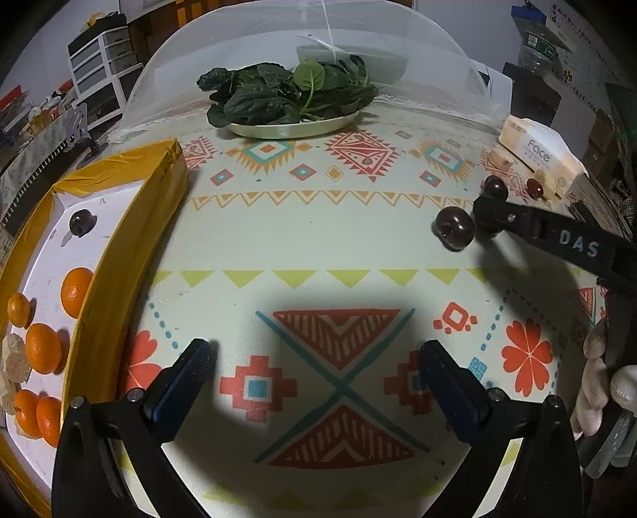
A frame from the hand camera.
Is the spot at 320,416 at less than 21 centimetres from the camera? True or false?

True.

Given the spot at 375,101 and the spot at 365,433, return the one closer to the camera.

The spot at 365,433.

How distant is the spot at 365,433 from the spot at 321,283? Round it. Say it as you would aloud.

Eight centimetres.

